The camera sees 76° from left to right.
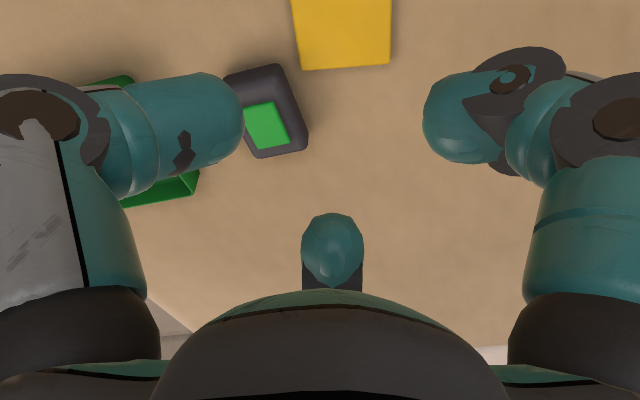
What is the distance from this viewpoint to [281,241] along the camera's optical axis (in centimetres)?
58.5

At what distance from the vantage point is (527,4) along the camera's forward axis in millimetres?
326

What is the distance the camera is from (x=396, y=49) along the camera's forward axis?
1.174 feet

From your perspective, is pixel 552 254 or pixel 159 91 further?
pixel 159 91

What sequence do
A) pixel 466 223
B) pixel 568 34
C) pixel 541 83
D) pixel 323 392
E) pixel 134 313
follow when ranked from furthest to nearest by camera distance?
pixel 466 223 > pixel 568 34 > pixel 541 83 > pixel 134 313 > pixel 323 392

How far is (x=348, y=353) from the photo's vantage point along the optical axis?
0.030 metres

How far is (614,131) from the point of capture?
0.067 m

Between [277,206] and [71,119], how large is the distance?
0.454 metres

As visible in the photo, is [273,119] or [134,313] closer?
[134,313]

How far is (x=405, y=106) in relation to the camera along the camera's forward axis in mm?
403

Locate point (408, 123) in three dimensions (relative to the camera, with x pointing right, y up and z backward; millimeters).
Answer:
(90, 78, -419)

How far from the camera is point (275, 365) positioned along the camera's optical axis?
1.20 inches

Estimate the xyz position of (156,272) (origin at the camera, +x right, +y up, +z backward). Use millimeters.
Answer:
(-262, -116, -658)

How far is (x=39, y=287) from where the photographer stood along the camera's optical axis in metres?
0.055

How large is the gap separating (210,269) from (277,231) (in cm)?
15.5

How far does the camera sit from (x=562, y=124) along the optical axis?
74mm

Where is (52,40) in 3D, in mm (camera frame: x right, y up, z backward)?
(-233, 139, -358)

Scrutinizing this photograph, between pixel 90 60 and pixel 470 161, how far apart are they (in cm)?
38.4

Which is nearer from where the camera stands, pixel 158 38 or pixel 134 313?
pixel 134 313

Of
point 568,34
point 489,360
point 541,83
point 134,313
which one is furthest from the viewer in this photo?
point 489,360

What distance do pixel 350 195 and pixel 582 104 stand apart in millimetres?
432

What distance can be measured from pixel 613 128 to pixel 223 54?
0.347 m

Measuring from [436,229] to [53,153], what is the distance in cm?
53.1
